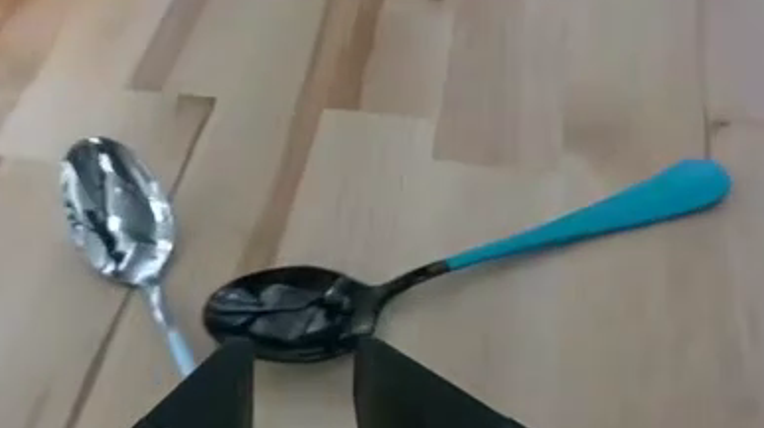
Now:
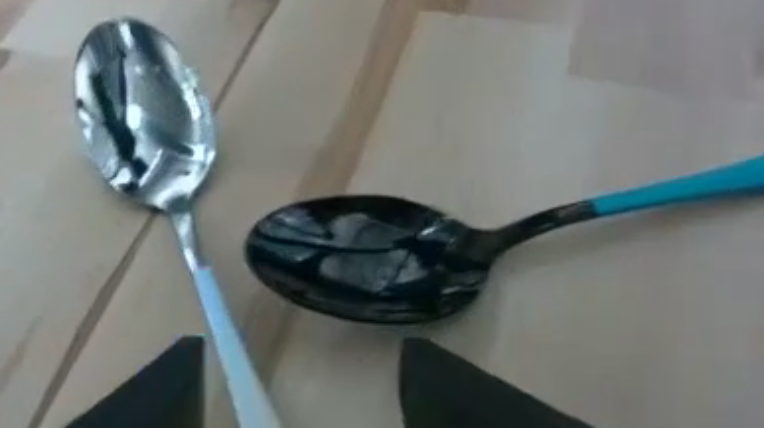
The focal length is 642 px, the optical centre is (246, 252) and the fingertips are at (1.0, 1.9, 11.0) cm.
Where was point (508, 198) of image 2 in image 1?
[390, 258]
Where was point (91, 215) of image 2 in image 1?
[82, 293]
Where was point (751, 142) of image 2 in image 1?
[561, 204]
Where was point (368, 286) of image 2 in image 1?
[286, 337]
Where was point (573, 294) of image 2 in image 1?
[435, 329]
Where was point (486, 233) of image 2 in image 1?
[374, 288]
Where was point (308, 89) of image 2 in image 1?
[242, 180]
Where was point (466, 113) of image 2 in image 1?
[360, 193]
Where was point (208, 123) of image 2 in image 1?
[169, 222]
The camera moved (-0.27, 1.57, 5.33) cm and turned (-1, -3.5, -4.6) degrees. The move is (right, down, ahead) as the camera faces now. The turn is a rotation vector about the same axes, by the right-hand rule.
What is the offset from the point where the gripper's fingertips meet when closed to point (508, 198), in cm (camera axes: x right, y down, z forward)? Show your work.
In image 1: (390, 258)
Lens distortion: small
Without the rotation = (390, 258) rotated by (1, 3.5, 4.6) degrees = (431, 260)
Shift in x = 431 − 508 = -77 px
Pixels from centre = 431 − 246 = 185 px
Depth = (focal length × move right − pixels from centre × move ahead) / shift = (642 × (-0.27) − 185 × 5.33) / (-77) = (-173.34 − 986.05) / (-77) = -1159.39 / (-77) = 15.1 cm
Right of the camera = (x − centre x) × depth / focal length = (508 − 246) × 15.1 / 642 = 6.2 cm
Down from the camera = (y − centre y) × depth / focal length = (198 − 252) × 15.1 / 642 = -1.3 cm
From the fingertips = (right, down, depth) − fingertips = (6.2, -1.3, 15.1) − (1.0, 1.9, 11.0) = (5.2, -3.2, 4.1) cm
Is that point where the fingertips would close? no
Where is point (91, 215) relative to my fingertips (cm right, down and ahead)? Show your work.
In image 1: (82, 293)
Lens distortion: small
Without the rotation = (82, 293) rotated by (1, 3.5, 4.6) degrees = (121, 270)
Shift in y = 270 − 215 = 55 px
Pixels from centre = 270 − 252 = 18 px
Depth = (focal length × move down − pixels from centre × move ahead) / shift = (642 × 1.57 − 18 × 5.33) / 55 = (1007.94 − 95.94) / 55 = 912 / 55 = 16.6 cm
Right of the camera = (x − centre x) × depth / focal length = (91 − 246) × 16.6 / 642 = -4.0 cm
Down from the camera = (y − centre y) × depth / focal length = (215 − 252) × 16.6 / 642 = -1.0 cm
From the fingertips = (right, down, depth) − fingertips = (-4.0, -1.0, 16.6) − (1.0, 1.9, 11.0) = (-5.0, -2.9, 5.6) cm
Is that point where the fingertips would close? no
